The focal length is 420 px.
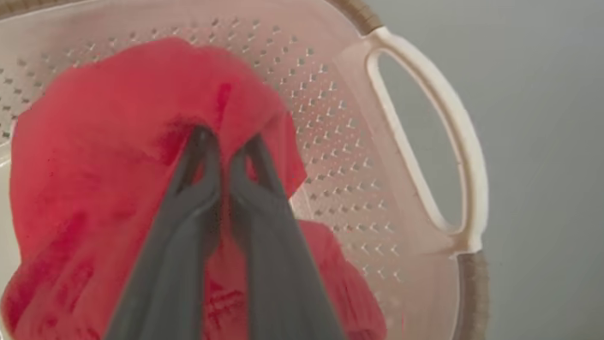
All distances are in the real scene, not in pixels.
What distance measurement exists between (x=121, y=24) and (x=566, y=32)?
449 millimetres

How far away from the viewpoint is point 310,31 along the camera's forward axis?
0.244 m

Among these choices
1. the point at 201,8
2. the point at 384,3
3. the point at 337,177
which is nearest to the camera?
the point at 201,8

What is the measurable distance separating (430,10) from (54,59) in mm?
343

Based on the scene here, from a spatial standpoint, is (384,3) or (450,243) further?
(384,3)

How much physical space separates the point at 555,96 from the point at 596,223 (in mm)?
123

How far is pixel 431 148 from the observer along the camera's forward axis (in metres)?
0.396

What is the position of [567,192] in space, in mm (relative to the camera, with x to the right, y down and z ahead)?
(243, 18, 435)

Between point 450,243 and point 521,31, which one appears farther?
point 521,31

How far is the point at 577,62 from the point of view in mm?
458

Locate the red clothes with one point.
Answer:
[117, 168]

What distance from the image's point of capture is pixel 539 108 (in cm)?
43.6

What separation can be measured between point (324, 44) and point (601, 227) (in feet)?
1.146

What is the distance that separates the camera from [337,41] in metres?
0.239

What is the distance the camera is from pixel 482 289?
0.698 feet

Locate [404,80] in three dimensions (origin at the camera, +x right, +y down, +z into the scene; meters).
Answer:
(0.091, -0.080, 0.390)

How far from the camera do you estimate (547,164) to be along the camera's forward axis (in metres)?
0.432

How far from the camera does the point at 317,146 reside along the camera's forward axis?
306 mm
